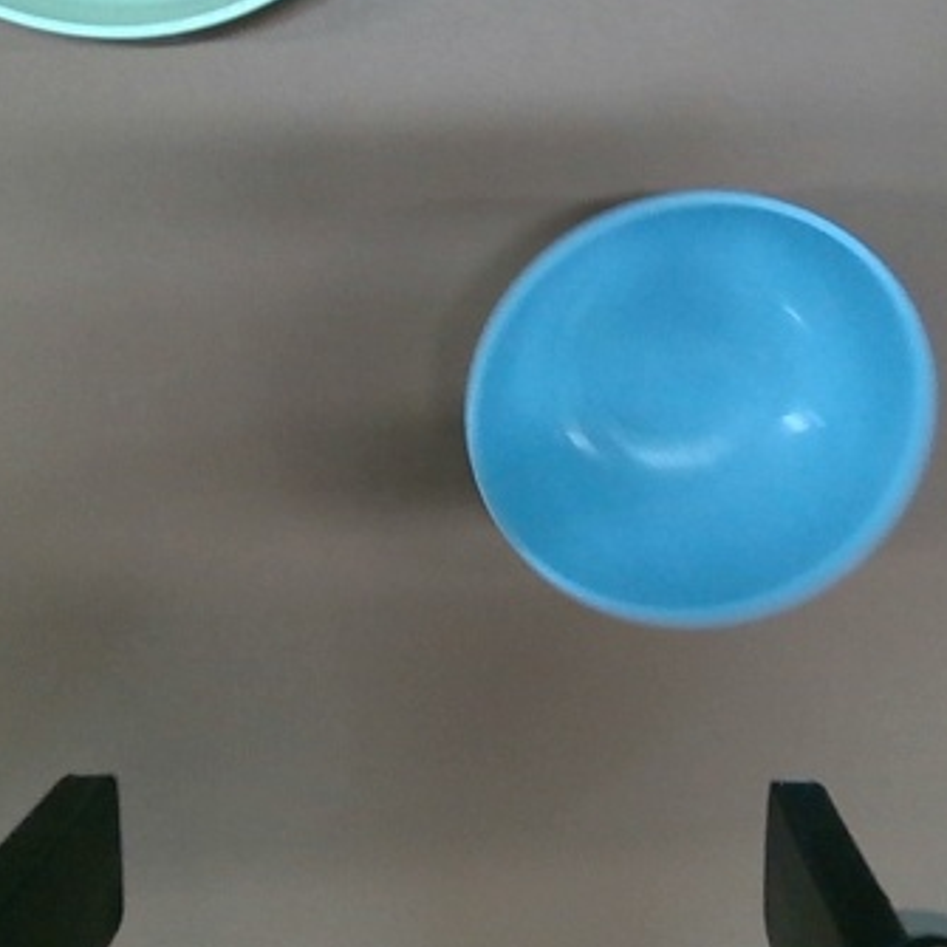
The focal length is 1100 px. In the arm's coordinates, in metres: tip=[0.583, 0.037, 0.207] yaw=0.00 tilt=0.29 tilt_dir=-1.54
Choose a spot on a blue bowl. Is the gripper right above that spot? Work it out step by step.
Blue bowl: pixel (702, 411)
Where the gripper would land: (474, 398)
Gap right in the picture ≈ 0.072 m
Gap up in the picture ≈ -0.020 m
Picture right, in the arm's axes = (cos(yaw), sin(yaw)) = (cos(0.00), sin(0.00)) = (1.000, 0.000)
Picture up, in the arm's axes = (-sin(yaw), cos(yaw)) = (0.000, 1.000)
Move = gap right * picture right + gap up * picture up = 0.072 * (1.000, 0.000) + (-0.020) * (0.000, 1.000) = (0.072, -0.020) m
New position = tip + move = (0.583, 0.037) + (0.072, -0.020) = (0.655, 0.017) m
Length of the move = sqrt(0.072^2 + (-0.020)^2) = 0.075 m
Lined up (within 0.02 m)? 0.075 >= 0.02, so no
